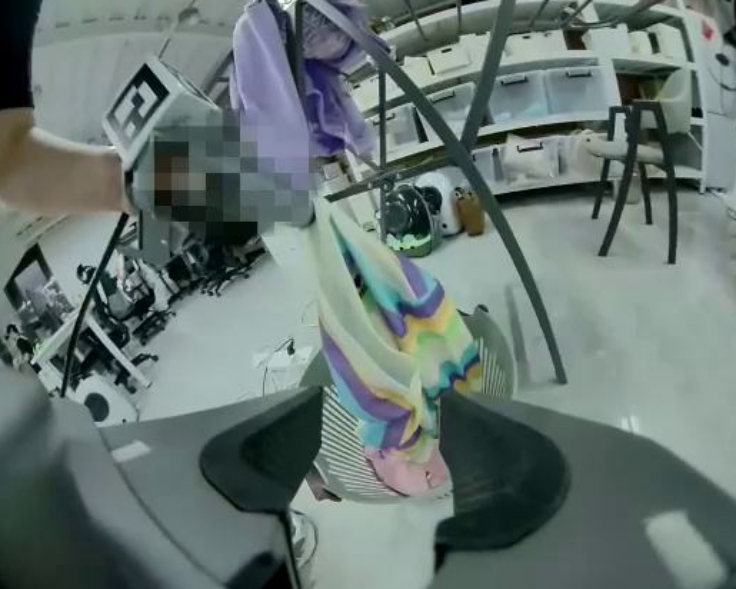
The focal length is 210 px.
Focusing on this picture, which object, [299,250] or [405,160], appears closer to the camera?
[405,160]

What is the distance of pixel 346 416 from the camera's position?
41.2cm

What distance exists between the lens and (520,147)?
99.5 cm

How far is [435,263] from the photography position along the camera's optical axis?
1123mm

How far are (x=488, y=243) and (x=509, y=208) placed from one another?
1.932 ft

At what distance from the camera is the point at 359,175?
63.61 inches

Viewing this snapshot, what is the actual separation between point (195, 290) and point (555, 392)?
4.942 metres

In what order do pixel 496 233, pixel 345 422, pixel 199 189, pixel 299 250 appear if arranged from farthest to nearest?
pixel 299 250 → pixel 496 233 → pixel 345 422 → pixel 199 189

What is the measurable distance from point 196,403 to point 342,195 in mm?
1246

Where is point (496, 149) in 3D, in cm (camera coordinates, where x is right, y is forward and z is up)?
(81.7, 108.7, 92.9)

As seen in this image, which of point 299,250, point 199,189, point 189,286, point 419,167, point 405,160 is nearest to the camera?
point 199,189

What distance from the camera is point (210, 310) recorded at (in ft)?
6.803

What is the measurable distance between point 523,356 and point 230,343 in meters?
1.539

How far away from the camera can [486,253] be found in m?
1.011

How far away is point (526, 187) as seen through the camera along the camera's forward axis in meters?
1.184

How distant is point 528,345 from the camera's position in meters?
0.544

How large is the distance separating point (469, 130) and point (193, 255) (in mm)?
2862

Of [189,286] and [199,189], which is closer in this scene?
[199,189]

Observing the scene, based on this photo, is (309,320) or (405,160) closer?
(309,320)

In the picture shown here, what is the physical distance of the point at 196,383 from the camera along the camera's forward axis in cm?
104.8

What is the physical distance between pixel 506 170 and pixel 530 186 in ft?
0.683

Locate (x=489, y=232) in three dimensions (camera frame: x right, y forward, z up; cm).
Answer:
(73.9, 117.6, 37.8)

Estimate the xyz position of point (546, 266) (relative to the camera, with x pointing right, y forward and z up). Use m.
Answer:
(0.759, 0.751, 0.114)
